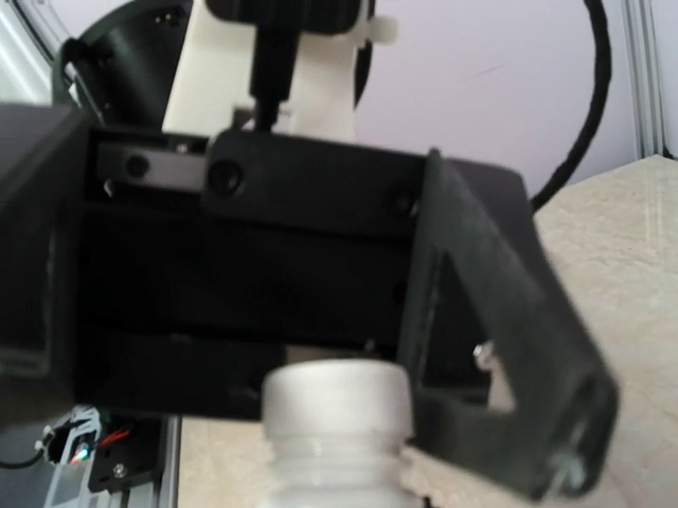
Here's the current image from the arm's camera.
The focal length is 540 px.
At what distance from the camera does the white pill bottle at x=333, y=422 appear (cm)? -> 7.8 cm
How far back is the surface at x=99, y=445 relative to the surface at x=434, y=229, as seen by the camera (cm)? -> 35.7 cm
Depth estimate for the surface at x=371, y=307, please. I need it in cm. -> 12.0 cm
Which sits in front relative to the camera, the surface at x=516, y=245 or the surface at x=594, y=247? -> the surface at x=516, y=245
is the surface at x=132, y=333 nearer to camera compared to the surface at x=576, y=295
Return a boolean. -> true
